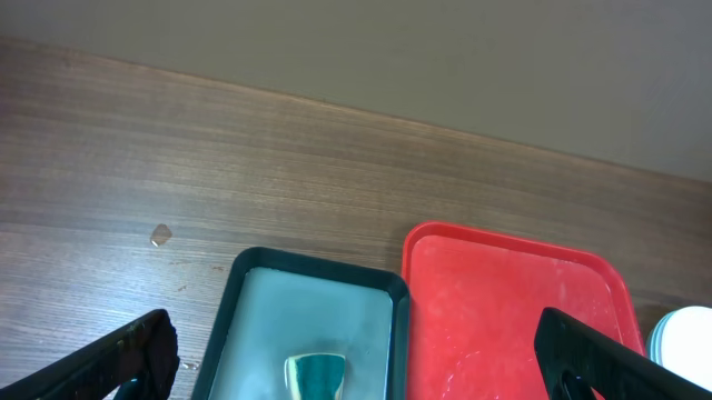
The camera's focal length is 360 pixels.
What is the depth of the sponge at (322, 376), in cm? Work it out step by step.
Real size ≈ 5.5 cm
Endpoints: (285, 376), (343, 376)
Size in the image = 343 - 285 = 58 px
Depth = focal length * real size / size in the image = 360 * 5.5 / 58 = 34.1 cm
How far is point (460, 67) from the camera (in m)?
0.476
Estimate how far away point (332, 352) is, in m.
0.373
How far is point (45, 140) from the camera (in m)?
0.441
